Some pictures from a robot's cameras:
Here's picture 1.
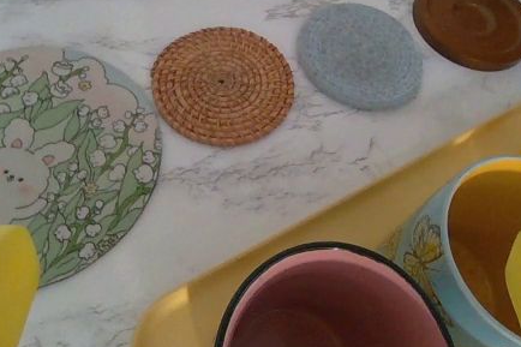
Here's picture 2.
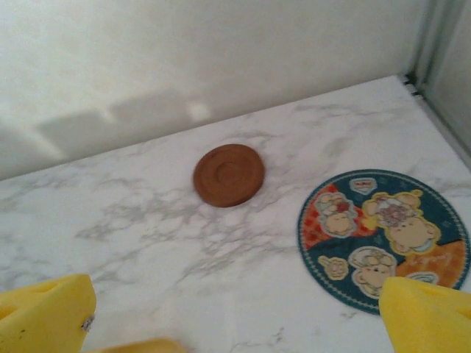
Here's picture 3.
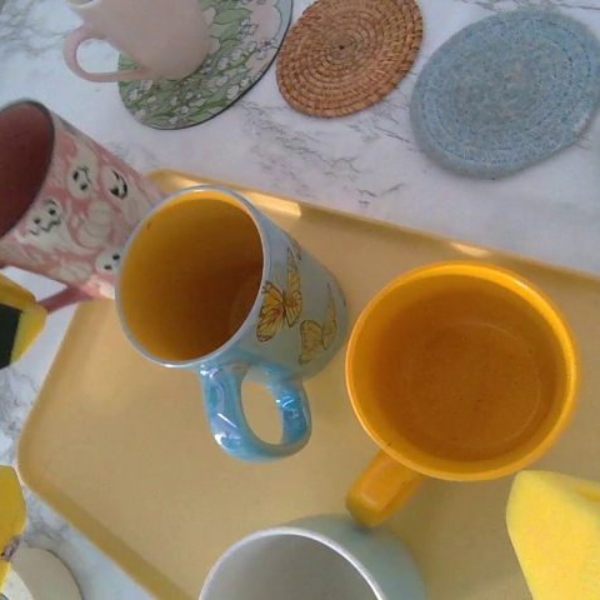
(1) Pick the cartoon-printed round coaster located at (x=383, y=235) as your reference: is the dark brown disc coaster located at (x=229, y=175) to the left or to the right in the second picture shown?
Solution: left
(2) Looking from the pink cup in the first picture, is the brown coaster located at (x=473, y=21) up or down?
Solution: up
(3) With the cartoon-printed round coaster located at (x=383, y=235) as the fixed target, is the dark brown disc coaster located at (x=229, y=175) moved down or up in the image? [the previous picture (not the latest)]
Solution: down
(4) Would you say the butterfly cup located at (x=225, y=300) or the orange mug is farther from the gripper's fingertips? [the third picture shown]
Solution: butterfly cup
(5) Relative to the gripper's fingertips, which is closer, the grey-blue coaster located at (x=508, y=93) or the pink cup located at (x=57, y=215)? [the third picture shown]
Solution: pink cup
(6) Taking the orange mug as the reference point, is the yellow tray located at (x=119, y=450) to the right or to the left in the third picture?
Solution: left
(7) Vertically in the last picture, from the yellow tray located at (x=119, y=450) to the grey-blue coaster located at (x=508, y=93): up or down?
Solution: up
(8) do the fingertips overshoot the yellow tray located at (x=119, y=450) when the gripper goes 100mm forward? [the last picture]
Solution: no
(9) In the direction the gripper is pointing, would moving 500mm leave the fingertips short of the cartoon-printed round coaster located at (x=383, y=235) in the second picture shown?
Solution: no
